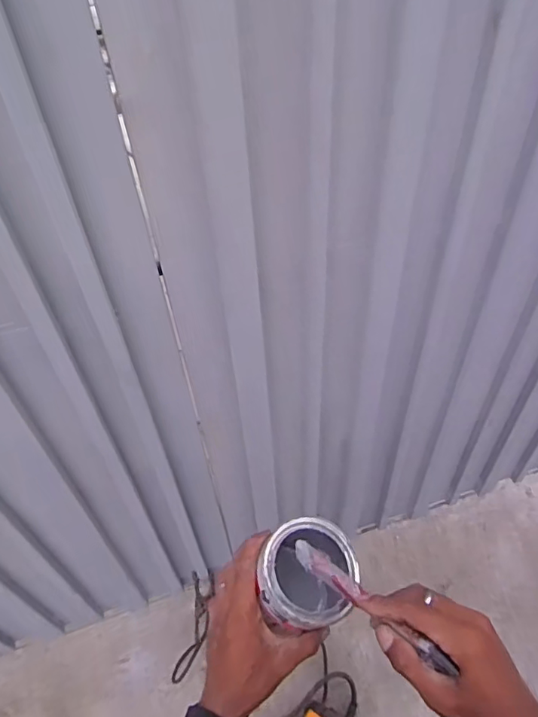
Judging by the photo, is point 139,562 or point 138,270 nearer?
point 138,270

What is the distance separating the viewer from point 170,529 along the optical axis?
1.172 meters

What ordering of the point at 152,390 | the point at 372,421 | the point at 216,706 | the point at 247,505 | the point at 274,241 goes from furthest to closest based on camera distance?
1. the point at 247,505
2. the point at 372,421
3. the point at 152,390
4. the point at 274,241
5. the point at 216,706

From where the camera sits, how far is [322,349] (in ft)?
2.883

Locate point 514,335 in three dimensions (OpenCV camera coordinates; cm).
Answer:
(48.7, -4.6, 104.2)

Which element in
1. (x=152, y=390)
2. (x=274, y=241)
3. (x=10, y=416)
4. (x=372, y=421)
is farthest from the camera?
(x=372, y=421)

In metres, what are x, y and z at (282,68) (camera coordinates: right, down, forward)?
(0.013, -0.294, 0.532)

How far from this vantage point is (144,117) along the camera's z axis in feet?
1.835

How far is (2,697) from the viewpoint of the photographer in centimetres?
138.4

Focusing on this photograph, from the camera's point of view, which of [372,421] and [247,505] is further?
[247,505]

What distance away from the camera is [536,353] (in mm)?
1111

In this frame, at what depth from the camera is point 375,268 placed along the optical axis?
0.781 m

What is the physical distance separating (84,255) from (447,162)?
0.475m

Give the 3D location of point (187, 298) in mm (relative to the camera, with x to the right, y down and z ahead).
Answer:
(-116, -85, 746)

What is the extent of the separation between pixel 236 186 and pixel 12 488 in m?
0.681

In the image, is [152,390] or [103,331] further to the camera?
[152,390]

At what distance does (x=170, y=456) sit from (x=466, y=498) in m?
1.064

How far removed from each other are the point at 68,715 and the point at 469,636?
4.526 feet

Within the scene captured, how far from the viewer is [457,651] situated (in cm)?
40.1

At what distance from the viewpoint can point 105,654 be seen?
1.419m

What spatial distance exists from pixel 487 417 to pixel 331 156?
84.6cm

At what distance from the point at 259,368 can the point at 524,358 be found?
605 millimetres

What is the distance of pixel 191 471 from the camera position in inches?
41.54
